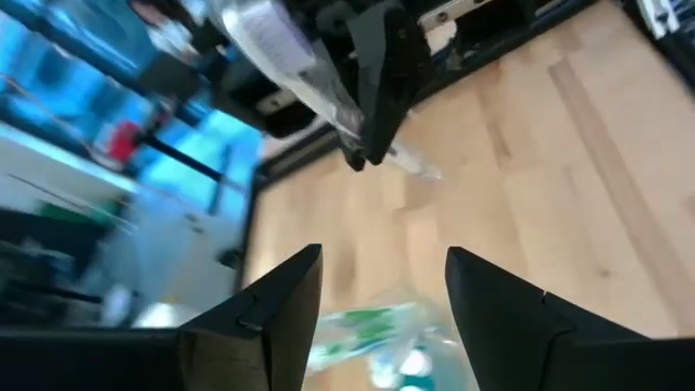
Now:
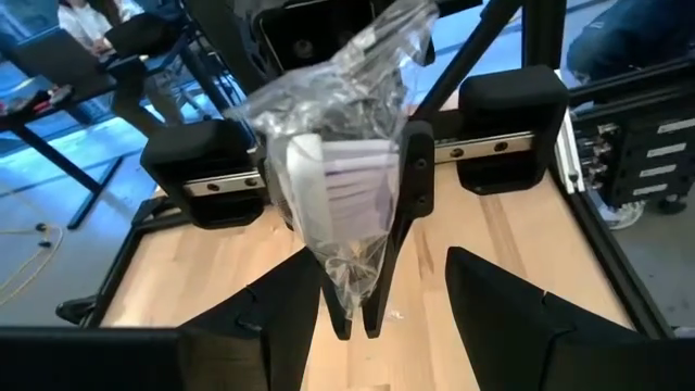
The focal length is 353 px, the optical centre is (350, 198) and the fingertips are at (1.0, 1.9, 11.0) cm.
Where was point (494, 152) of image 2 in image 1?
[476, 5]
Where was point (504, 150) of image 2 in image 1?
[483, 1]
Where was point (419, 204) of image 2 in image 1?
[420, 70]
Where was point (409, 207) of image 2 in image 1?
[415, 75]
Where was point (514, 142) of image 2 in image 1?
out of view
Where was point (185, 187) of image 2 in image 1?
[257, 108]
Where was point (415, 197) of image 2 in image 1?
[415, 64]
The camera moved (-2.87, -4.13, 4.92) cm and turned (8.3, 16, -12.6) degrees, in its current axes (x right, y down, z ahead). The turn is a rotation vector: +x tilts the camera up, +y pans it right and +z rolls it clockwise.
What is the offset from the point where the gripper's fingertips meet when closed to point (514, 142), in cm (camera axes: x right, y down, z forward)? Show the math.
In image 1: out of view, so can't triangulate
Depth by eye ≈ 16.1 cm
Right of the camera = (x − centre x) × depth / focal length = (514 − 350) × 16.1 / 353 = 7.5 cm
Down from the camera = (y − centre y) × depth / focal length = (142 − 198) × 16.1 / 353 = -2.6 cm
From the fingertips = (right, down, depth) − fingertips = (7.5, -2.6, 16.1) − (1.0, 1.9, 11.0) = (6.5, -4.5, 5.1) cm
Would the fingertips close on that exact spot? no
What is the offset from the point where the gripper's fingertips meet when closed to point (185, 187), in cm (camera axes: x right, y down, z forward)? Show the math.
In image 1: (257, 108)
Lens distortion: small
Corrected for the turn = (257, 108) rotated by (-8.3, -16, 12.6) degrees = (165, 123)
Disparity in y = 123 − 187 = -64 px
Pixels from centre = 123 − 198 = -75 px
Depth = (focal length × move down − pixels from centre × move ahead) / disparity = (353 × (-4.13) − (-75) × 4.92) / (-64) = (-1457.89 − (-369)) / (-64) = -1088.89 / (-64) = 17.0 cm
Right of the camera = (x − centre x) × depth / focal length = (185 − 350) × 17.0 / 353 = -7.9 cm
Down from the camera = (y − centre y) × depth / focal length = (187 − 198) × 17.0 / 353 = -0.5 cm
From the fingertips = (right, down, depth) − fingertips = (-7.9, -0.5, 17.0) − (1.0, 1.9, 11.0) = (-8.9, -2.4, 6.0) cm
Would the fingertips close on that exact spot? no
